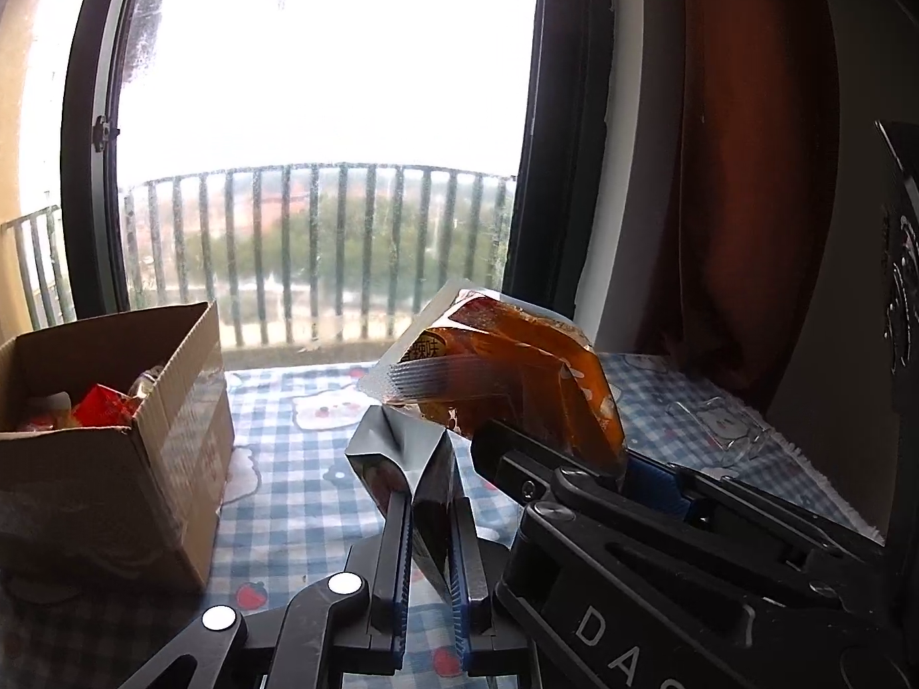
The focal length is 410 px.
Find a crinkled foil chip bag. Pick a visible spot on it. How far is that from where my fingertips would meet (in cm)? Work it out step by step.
Where the fingertips would meet: at (428, 507), depth ~ 13.1 cm
Crinkled foil chip bag: at (480, 355), depth ~ 12.7 cm
Ahead = object depth - fingertip depth = 12.7 - 13.1 = -0.4 cm
Right of the fingertips ~ 1.6 cm
Down from the fingertips ~ -4.9 cm
Distance = sqrt(ahead**2 + right**2 + down**2) = sqrt((-0.4)**2 + 1.6**2 + (-4.9)**2) = 5.2 cm
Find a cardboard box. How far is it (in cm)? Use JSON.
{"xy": [122, 505], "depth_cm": 17.7}
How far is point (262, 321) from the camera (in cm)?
69.6
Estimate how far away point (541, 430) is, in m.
0.123
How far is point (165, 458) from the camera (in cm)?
19.8
